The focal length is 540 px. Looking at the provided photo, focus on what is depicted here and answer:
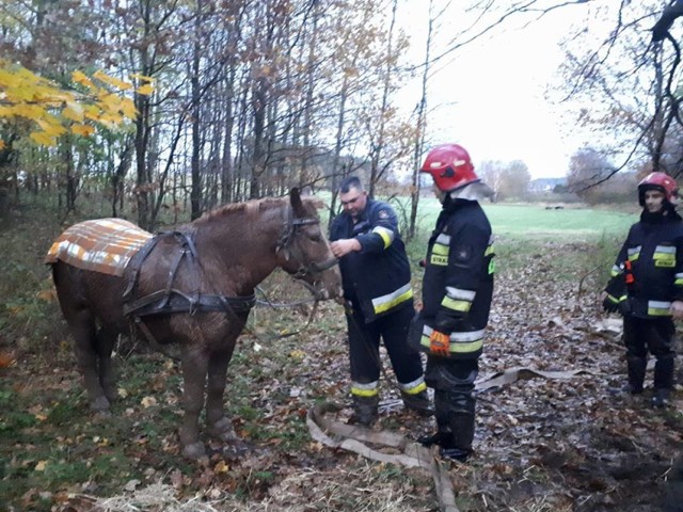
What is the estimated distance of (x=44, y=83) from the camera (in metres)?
3.44

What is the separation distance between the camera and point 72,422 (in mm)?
4727

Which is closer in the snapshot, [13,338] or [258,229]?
[258,229]

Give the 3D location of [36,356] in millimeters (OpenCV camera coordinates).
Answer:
(-3439, 1138, 6047)

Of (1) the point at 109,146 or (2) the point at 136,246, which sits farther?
(1) the point at 109,146

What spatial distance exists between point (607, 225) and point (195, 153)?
1592 centimetres

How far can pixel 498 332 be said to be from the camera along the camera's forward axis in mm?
8727

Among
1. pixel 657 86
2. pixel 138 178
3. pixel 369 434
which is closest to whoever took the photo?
pixel 369 434

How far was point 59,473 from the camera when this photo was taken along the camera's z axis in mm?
3777

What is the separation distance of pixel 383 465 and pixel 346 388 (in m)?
1.91

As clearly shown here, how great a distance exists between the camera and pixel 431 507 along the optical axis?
346 cm

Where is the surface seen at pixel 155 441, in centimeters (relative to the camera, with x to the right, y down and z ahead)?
(-153, 152, 441)

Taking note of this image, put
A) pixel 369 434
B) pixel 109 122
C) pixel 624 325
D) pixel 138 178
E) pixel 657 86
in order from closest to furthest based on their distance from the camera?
pixel 109 122, pixel 369 434, pixel 624 325, pixel 657 86, pixel 138 178

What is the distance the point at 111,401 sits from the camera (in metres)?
5.20

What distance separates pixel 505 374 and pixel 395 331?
5.13 feet

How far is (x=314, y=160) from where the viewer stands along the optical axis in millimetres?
12742

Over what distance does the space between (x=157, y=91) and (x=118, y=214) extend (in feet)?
12.2

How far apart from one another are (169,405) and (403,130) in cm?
1209

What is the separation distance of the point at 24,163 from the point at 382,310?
11307 mm

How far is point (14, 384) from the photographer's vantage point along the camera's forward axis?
5.33 meters

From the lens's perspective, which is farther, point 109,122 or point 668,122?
point 668,122

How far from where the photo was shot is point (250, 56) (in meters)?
8.80

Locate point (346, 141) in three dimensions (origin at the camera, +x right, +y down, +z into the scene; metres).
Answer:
(0.12, -2.77, 12.91)
